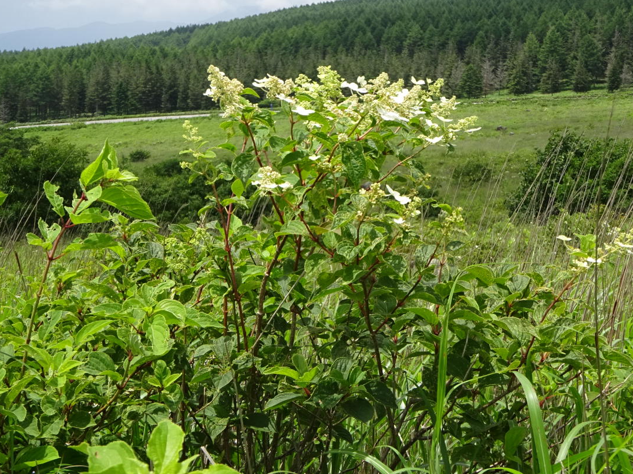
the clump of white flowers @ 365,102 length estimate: 52 cm
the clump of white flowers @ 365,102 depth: 116 cm
